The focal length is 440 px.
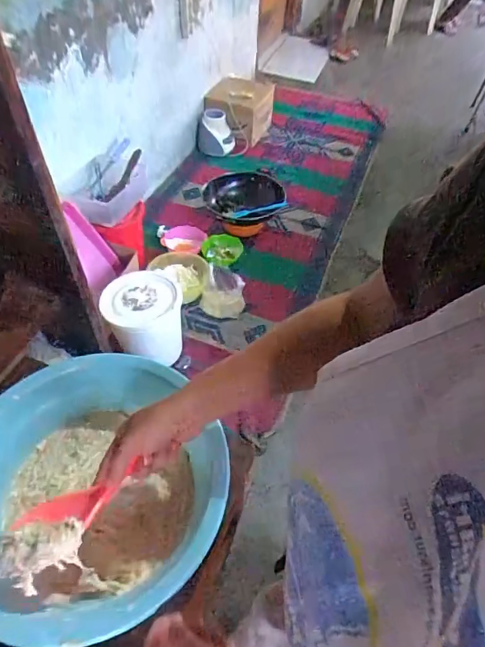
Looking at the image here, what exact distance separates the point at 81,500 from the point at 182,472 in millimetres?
116

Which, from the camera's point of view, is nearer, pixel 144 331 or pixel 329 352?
pixel 329 352

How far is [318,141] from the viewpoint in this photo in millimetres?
2411

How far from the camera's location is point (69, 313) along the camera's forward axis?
1182 millimetres

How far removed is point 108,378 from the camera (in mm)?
550

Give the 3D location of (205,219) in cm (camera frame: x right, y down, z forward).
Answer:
(-16.0, -45.4, 190.8)

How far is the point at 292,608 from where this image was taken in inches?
11.29

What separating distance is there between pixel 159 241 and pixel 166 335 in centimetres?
59.2

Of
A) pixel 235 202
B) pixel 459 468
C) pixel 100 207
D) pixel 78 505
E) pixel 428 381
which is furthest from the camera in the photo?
pixel 235 202

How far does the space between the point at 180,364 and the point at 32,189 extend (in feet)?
2.531

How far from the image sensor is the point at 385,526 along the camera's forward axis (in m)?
0.206

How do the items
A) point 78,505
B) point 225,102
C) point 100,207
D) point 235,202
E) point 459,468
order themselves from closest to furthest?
point 459,468 → point 78,505 → point 100,207 → point 235,202 → point 225,102

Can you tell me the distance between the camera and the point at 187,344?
1.504 metres

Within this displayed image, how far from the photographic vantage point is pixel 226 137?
221.5cm

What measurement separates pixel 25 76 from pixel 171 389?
4.334ft

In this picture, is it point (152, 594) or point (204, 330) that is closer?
point (152, 594)

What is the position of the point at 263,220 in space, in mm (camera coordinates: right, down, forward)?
(90, -434, 1847)

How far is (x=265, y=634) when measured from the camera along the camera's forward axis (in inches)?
17.20

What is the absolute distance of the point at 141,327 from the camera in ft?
4.253

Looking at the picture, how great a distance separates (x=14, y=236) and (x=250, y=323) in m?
0.860

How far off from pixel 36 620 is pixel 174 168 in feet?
6.253

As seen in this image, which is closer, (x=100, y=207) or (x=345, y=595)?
(x=345, y=595)

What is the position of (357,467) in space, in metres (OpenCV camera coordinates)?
(0.059, 0.074, 0.226)
